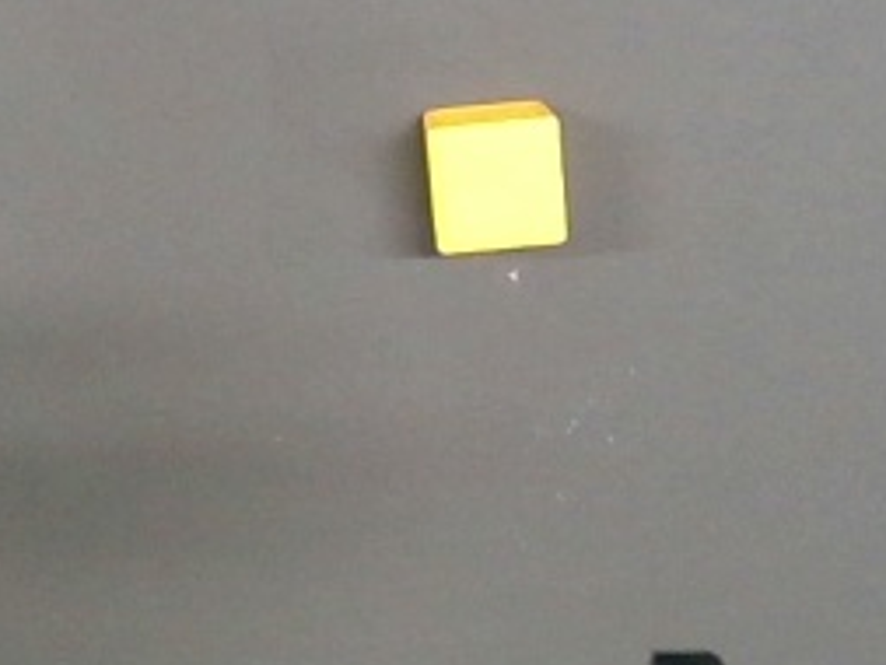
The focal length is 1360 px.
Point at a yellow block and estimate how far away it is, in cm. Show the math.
Location: (495, 155)
Endpoints: (489, 106), (502, 249)
Span in pixels = sqrt((502 - 489)^2 + (249 - 106)^2) = 144 px
True span: about 5.5 cm
Depth = focal length * true span / span in pixels = 1360 * 5.5 / 144 = 51.9 cm
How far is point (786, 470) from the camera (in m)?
0.594
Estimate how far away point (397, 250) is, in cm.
57.8
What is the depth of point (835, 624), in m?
0.609
